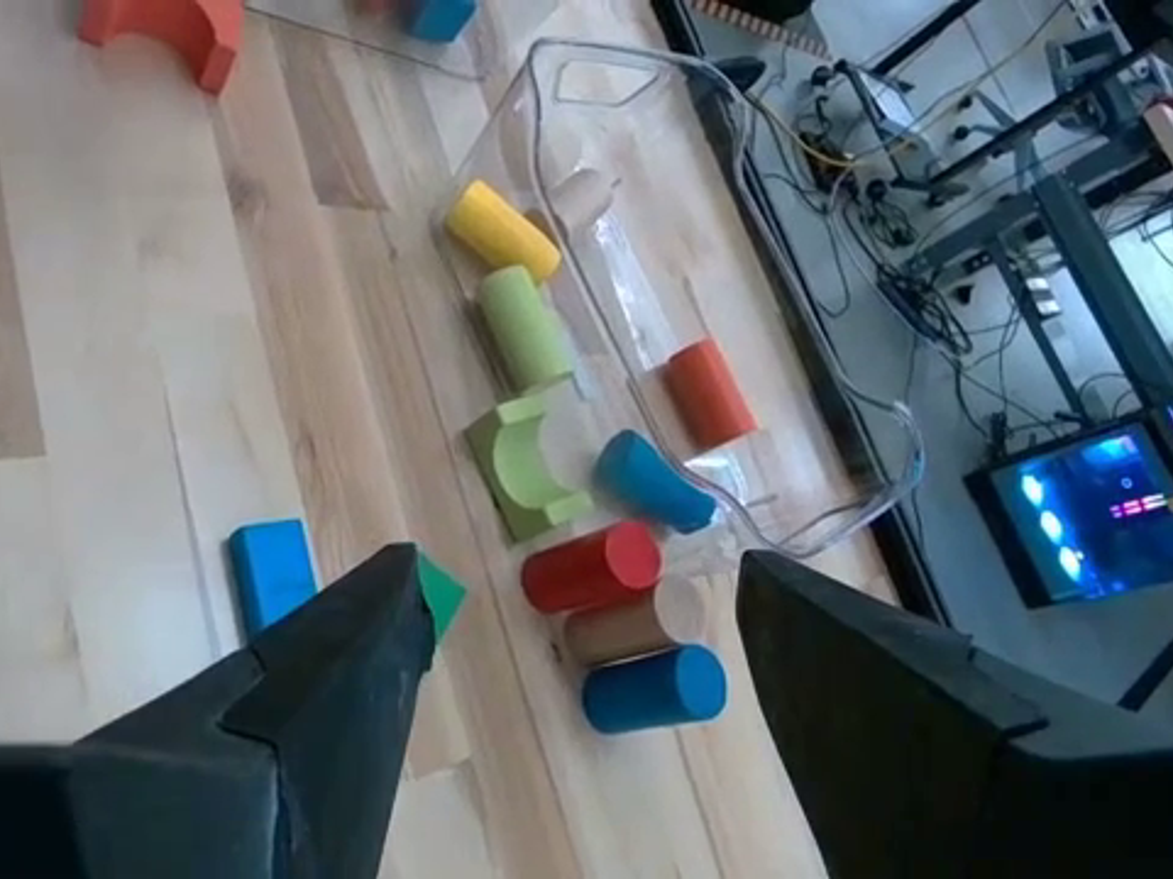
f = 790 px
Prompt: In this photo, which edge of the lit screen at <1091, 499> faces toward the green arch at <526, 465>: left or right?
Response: Left.

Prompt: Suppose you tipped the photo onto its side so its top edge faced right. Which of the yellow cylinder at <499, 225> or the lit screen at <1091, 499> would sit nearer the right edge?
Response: The yellow cylinder.

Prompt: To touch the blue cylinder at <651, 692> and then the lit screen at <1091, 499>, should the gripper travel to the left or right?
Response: Right.

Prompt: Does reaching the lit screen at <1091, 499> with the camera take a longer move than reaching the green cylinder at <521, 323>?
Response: Yes.

